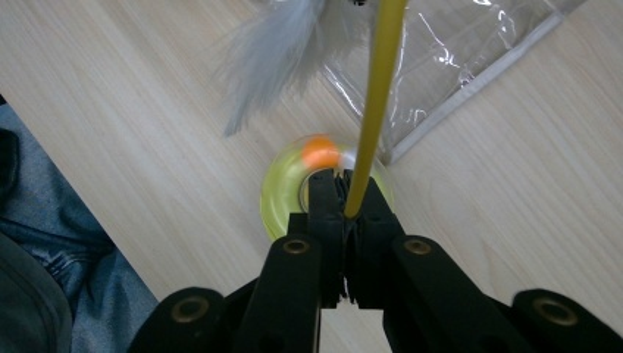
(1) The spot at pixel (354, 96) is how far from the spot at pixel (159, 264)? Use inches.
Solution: 8.9 inches
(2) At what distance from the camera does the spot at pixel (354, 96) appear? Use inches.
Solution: 11.0 inches
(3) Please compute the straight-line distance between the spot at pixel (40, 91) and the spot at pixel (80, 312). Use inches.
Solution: 8.2 inches
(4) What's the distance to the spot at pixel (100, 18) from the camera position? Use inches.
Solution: 11.2 inches
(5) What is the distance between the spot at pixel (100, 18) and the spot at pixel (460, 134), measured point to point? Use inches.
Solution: 13.3 inches
